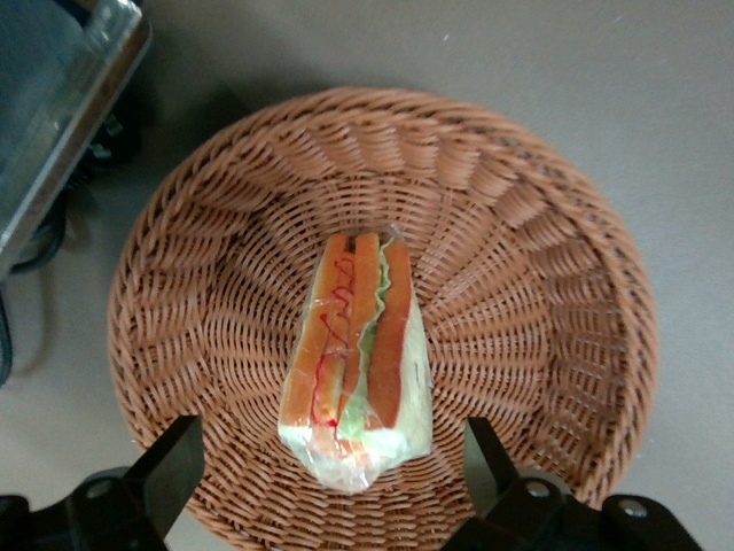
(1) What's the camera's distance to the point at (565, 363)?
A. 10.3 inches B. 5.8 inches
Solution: A. 10.3 inches
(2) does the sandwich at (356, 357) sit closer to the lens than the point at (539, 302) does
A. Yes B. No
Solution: A. Yes
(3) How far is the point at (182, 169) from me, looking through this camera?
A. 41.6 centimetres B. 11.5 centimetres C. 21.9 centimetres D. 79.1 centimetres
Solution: C. 21.9 centimetres
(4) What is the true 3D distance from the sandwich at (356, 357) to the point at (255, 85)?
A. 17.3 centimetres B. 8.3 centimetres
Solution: A. 17.3 centimetres
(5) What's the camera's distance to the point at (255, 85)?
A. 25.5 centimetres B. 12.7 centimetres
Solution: A. 25.5 centimetres
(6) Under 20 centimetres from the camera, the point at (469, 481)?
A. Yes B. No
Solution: A. Yes
